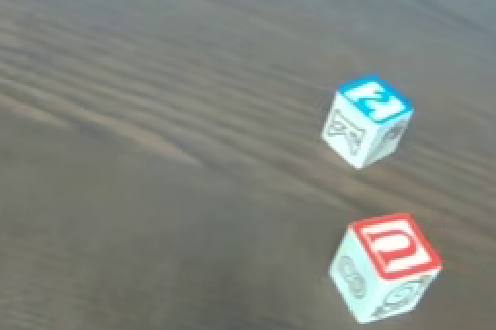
Q: For a narrow frame that holds only half the photo, left or right, which half should go in so the block @ x=384, y=263 is excluded?
a. left b. right
A: a
Q: If you pull the block @ x=384, y=263 toward the centre of the photo, on which side of it are you, left or right?
a. right b. left
A: b
